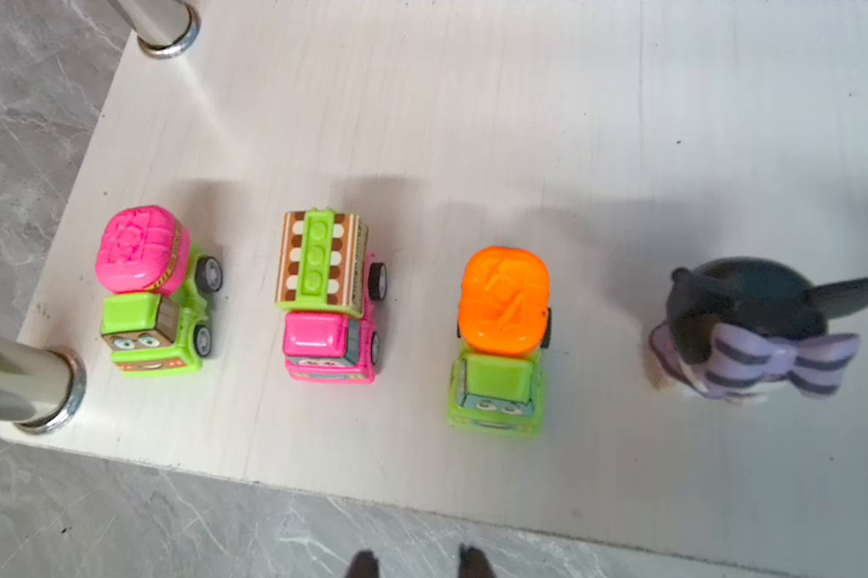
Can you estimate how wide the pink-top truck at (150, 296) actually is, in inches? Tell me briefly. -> Probably around 1.4 in.
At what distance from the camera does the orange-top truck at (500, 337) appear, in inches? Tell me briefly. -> It's about 5.6 in away.
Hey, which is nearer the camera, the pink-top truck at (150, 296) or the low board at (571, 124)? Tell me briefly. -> The nearer one is the pink-top truck.
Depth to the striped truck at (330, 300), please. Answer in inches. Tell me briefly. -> Its depth is about 5.9 in.
